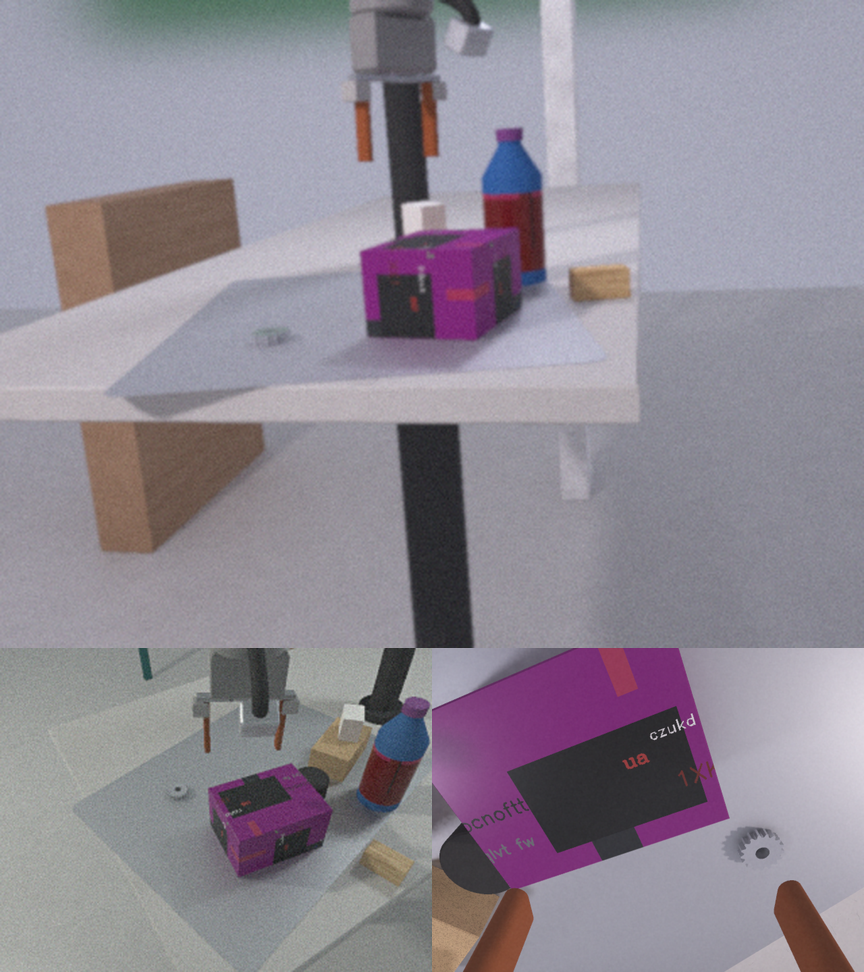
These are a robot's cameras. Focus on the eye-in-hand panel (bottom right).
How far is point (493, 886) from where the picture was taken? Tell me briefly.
Looking through the camera, point (493, 886) is about 9.9 inches away.
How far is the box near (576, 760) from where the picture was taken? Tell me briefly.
Looking through the camera, the box near (576, 760) is about 6.4 inches away.
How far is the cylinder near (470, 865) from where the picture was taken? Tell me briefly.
Looking through the camera, the cylinder near (470, 865) is about 9.5 inches away.
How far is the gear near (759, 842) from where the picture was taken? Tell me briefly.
Looking through the camera, the gear near (759, 842) is about 10.7 inches away.
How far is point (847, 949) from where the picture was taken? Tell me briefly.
Looking through the camera, point (847, 949) is about 13.9 inches away.
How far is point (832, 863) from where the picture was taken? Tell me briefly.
Looking through the camera, point (832, 863) is about 11.7 inches away.
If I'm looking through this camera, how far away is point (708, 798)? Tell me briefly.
Looking through the camera, point (708, 798) is about 6.9 inches away.
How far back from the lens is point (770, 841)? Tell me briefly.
Point (770, 841) appears at a camera distance of 10.7 inches.
